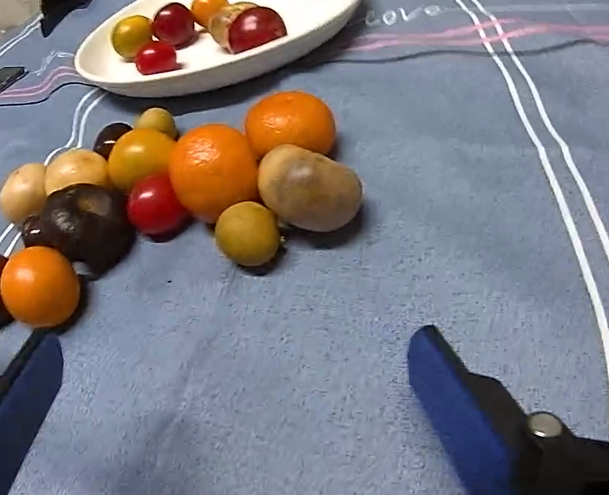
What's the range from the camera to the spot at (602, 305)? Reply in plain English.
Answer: About 14.1 cm.
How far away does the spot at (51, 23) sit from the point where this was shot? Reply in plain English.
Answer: Close to 55.0 cm.
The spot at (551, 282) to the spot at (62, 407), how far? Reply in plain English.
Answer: The distance is about 19.6 cm.
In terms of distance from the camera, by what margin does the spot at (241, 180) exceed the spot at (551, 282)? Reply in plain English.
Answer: I'd say 3.3 cm.
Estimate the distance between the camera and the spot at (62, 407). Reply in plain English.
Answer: The camera is 15.4 cm from the spot at (62, 407).
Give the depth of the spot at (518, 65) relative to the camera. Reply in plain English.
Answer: Looks like 24.6 cm.
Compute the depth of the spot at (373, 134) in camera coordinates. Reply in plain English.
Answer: Around 23.2 cm.
